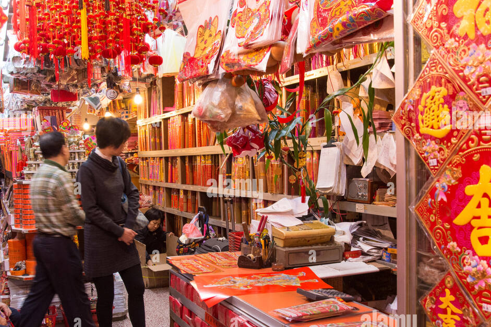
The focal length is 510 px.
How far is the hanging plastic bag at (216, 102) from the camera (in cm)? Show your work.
Opposite edges: (222, 76), (222, 122)
True span ≈ 23.9 cm
Apparent span = 122 - 76 = 46 px
Depth = focal length · true span / apparent span = 510 · 23.9 / 46 = 265.0 cm
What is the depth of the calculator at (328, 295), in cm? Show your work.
Opposite edges: (299, 293), (351, 295)
True span ≈ 21.7 cm
Apparent span = √((351 - 299)² + (295 - 293)²) = 52 px
Depth = focal length · true span / apparent span = 510 · 21.7 / 52 = 212.8 cm
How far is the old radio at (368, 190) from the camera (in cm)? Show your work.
Opposite edges: (348, 185), (385, 185)
True span ≈ 24.2 cm
Apparent span = 385 - 348 = 37 px
Depth = focal length · true span / apparent span = 510 · 24.2 / 37 = 333.6 cm
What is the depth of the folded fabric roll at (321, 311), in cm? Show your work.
Opposite edges: (275, 311), (357, 309)
True span ≈ 30.5 cm
Apparent span = √((357 - 275)² + (311 - 309)²) = 82 px
Depth = focal length · true span / apparent span = 510 · 30.5 / 82 = 189.7 cm
